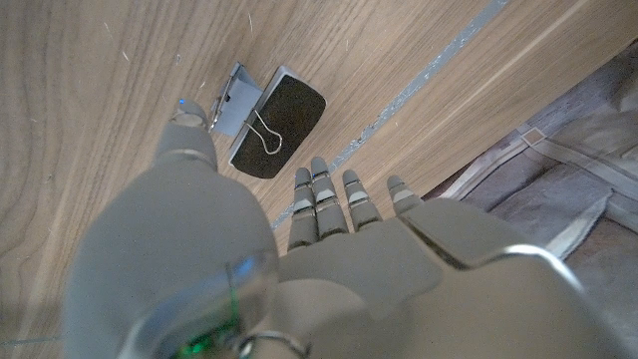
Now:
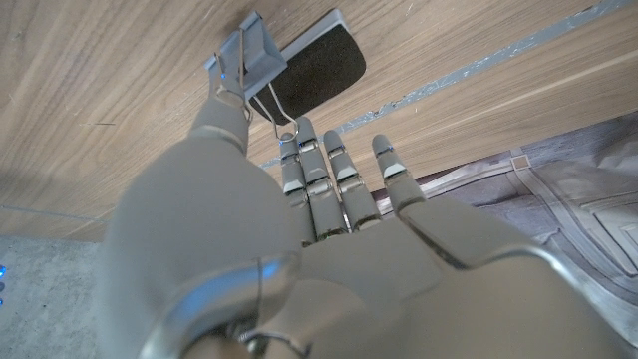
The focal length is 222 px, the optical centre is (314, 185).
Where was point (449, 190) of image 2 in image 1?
[471, 190]
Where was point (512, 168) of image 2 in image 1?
[527, 144]
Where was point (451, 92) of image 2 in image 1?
[421, 96]
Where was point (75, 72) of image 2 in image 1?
[96, 191]
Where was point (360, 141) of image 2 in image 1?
[359, 168]
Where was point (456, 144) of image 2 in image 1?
[454, 141]
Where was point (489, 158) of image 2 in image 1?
[498, 143]
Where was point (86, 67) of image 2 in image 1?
[103, 184]
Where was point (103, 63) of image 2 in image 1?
[115, 177]
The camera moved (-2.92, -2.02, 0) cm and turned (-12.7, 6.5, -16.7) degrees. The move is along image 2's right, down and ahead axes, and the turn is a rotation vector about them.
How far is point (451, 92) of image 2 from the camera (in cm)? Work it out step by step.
Same point in image 1: (421, 96)
Lens distortion: small, but non-square pixels can throw off triangulation
Depth ≈ 27.5 cm
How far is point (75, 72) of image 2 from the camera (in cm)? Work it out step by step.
Same point in image 1: (96, 191)
Lens distortion: small, but non-square pixels can throw off triangulation
Depth ≈ 20.1 cm
